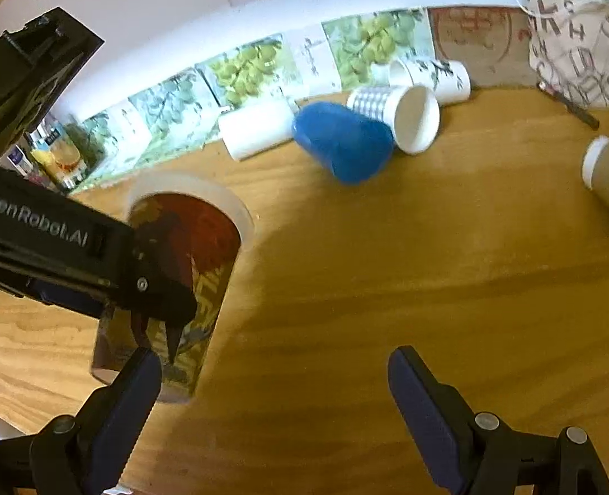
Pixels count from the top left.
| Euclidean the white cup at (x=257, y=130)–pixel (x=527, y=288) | 12.7 inches. |
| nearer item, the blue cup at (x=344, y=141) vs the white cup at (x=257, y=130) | The blue cup. |
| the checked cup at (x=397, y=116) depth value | 11.8 inches. |
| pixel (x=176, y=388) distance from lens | 5.7 inches. |
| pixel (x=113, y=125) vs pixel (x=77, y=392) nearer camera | Pixel (x=77, y=392). |
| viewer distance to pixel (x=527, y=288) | 8.4 inches. |
